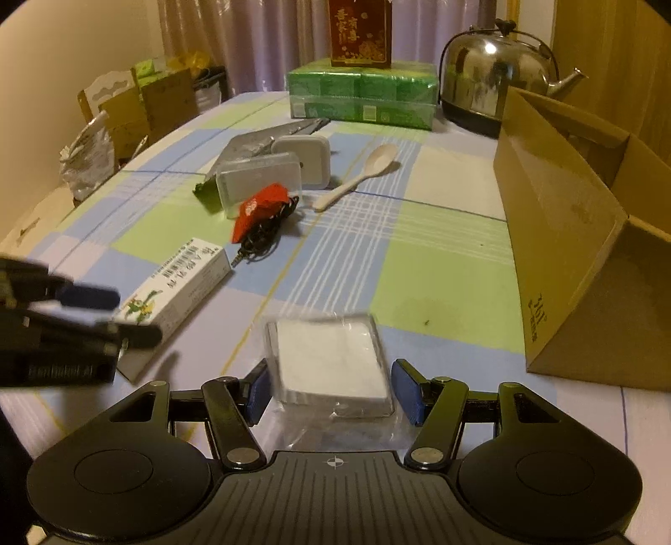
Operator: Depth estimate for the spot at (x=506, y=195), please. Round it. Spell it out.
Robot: thirty centimetres
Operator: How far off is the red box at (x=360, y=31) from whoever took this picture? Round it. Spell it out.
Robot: forty centimetres
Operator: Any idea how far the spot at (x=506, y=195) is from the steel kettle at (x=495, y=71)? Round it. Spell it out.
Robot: thirty-one centimetres
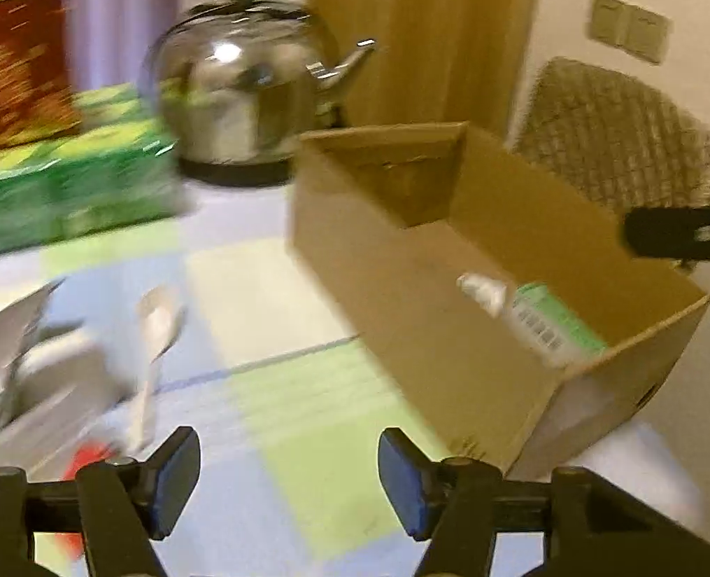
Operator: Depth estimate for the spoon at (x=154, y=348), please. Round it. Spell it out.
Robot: thirty-nine centimetres
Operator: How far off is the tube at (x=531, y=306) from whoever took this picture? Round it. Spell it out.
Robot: forty-three centimetres
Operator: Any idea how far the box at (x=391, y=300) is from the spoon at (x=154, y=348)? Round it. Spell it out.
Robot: nineteen centimetres
